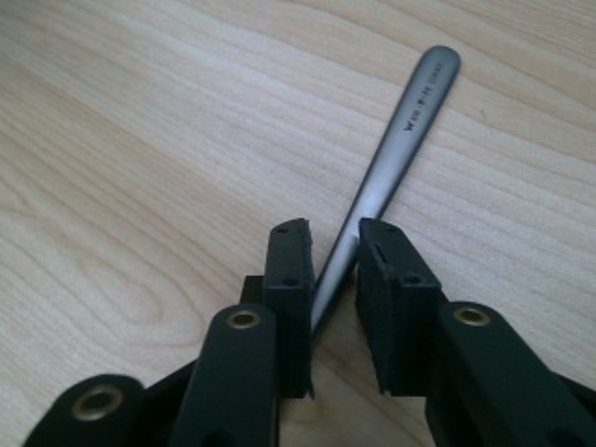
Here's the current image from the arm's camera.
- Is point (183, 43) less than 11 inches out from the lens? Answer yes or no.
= Yes.
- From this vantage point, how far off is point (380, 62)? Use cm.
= 13.8
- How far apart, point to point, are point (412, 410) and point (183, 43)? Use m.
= 0.137
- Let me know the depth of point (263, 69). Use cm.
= 13.8
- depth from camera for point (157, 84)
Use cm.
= 13.7
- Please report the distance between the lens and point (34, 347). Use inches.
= 4.3
